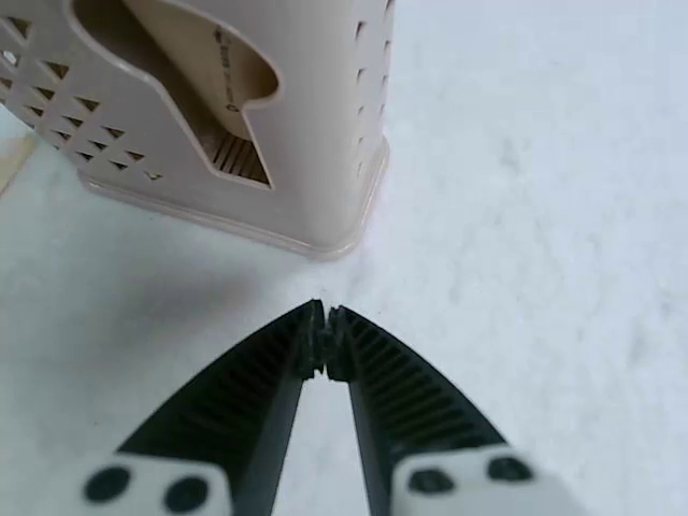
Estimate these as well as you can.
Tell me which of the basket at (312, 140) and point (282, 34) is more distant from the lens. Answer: The basket at (312, 140)
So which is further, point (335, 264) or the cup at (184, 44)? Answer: Point (335, 264)
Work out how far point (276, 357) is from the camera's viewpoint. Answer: About 11.5 cm
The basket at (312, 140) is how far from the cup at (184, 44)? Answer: About 4.0 cm
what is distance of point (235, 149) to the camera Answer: About 16.7 cm
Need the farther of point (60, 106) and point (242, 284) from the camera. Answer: Point (242, 284)
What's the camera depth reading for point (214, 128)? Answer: About 15.9 cm
